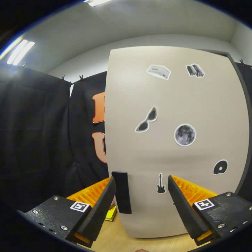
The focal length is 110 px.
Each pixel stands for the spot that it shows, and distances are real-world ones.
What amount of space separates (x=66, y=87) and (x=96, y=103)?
497 mm

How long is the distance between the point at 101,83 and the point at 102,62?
28.14 inches

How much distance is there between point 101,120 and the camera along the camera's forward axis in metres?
0.832

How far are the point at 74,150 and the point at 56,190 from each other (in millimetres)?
459

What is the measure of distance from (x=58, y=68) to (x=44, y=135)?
1994 millimetres

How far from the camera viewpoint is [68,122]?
3.260 feet

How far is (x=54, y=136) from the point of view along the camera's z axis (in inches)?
32.70

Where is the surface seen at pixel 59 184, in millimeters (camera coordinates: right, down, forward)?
(-580, 534, 716)

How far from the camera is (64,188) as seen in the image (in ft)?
2.449

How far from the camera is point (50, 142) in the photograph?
0.776m

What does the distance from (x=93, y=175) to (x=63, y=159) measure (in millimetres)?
305

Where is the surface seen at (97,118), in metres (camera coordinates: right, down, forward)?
(-0.221, -0.066, 0.855)

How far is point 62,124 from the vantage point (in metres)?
0.932

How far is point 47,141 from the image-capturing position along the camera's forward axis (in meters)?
0.755

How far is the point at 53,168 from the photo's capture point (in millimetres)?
726

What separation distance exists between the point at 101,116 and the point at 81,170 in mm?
558

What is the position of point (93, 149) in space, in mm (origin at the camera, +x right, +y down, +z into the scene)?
(-262, 206, 864)

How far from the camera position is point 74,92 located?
103.2 cm
